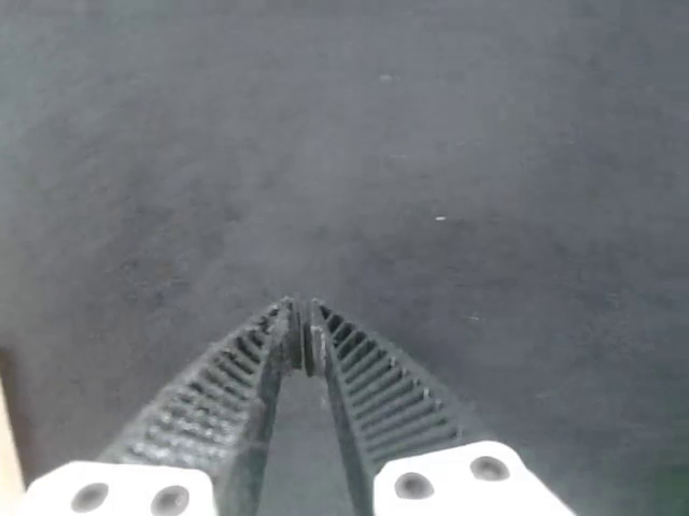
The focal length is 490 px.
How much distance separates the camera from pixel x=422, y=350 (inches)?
I'd estimate 6 inches.
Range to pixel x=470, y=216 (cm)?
I'd say 15 centimeters.
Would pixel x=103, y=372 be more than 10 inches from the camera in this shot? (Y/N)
N.
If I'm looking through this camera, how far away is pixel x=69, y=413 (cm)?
The camera is 15 centimeters from pixel x=69, y=413.
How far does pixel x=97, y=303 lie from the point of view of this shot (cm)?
15 centimeters or so.
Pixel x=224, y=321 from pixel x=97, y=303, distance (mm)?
approx 41 millimeters
